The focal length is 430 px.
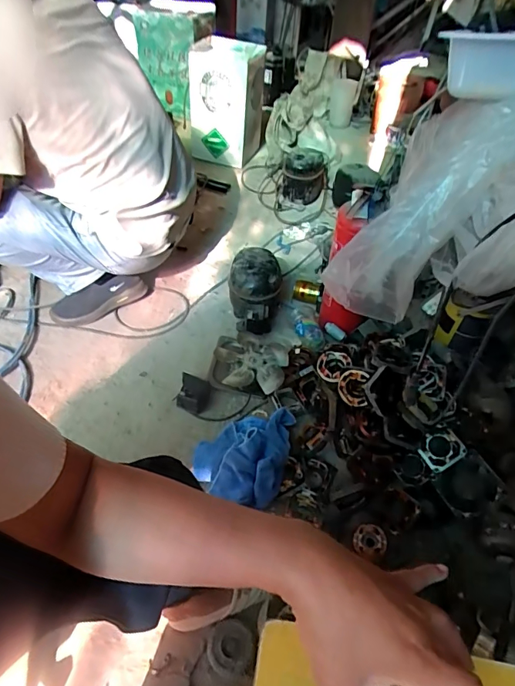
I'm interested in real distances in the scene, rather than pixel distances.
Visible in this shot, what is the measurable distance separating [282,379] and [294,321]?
0.776 ft

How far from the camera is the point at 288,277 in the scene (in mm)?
1315

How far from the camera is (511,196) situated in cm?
47.8

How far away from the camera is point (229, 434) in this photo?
96.0 centimetres

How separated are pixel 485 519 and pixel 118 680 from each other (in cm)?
69.5

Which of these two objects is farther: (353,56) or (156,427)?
(353,56)

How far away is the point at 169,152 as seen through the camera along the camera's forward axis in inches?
39.42

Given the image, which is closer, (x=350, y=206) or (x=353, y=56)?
(x=350, y=206)

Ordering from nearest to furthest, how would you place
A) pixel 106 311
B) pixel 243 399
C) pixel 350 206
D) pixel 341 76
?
pixel 350 206 → pixel 243 399 → pixel 106 311 → pixel 341 76

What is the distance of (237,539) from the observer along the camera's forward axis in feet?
0.98

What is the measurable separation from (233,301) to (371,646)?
98.2 cm

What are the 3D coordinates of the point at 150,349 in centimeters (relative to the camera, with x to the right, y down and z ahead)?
(-28.4, 1.7, 114.4)

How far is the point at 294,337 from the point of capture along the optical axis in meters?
1.22

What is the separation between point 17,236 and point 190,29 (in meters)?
1.29

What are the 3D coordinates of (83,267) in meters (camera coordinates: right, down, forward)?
(-0.450, -0.194, 1.111)

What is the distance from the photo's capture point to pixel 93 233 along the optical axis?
101.4 cm

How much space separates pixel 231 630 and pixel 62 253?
34.63 inches

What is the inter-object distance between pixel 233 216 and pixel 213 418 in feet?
2.88

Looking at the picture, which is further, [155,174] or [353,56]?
[353,56]

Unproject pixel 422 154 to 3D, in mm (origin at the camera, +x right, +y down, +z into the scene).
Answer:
(267, -304, 694)

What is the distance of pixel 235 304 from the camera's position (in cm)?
118.9

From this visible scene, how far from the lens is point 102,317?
3.957ft

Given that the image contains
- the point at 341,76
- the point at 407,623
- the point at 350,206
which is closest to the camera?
the point at 407,623
